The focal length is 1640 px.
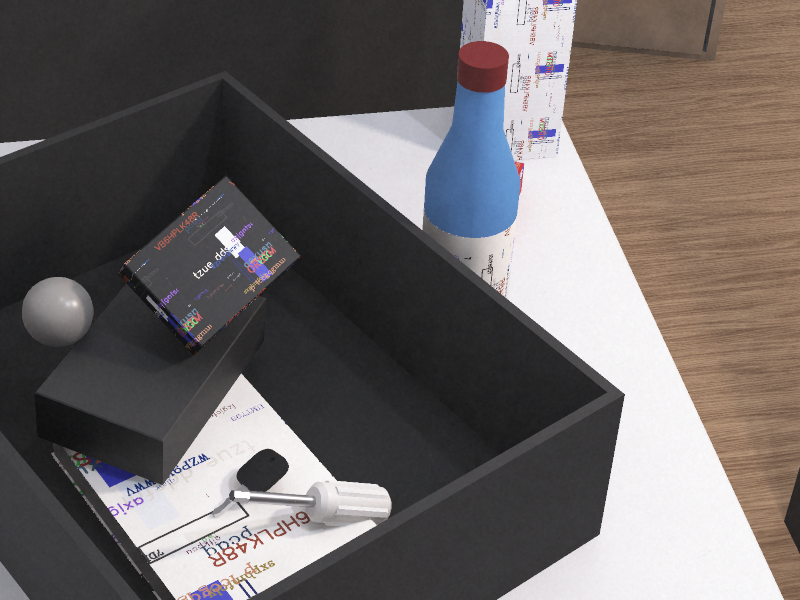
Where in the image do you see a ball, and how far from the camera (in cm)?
(57, 311), 98.1 cm

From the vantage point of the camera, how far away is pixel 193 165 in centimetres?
117.2

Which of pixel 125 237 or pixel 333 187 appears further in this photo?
pixel 125 237

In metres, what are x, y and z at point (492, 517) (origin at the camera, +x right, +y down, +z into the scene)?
(0.051, 0.119, 0.902)

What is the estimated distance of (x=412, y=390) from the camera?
1085mm

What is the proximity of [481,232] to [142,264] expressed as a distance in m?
0.211

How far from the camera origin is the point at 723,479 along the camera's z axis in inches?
40.92

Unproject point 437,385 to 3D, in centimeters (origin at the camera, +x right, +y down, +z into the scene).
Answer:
(2.5, 5.6, 107.3)

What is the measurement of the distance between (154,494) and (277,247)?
167mm

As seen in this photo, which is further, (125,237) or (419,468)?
(125,237)

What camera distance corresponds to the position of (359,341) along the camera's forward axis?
1.118 m

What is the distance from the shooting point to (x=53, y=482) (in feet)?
3.319

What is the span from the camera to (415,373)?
1.090 m

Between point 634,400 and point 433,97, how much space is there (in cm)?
52.2

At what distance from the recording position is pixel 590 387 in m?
0.934

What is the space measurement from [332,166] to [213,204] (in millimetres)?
103

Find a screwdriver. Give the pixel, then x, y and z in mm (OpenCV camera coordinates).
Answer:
[329,502], at (-41, 117, 946)

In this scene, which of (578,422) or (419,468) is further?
(419,468)

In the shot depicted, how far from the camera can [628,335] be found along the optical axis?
3.734ft
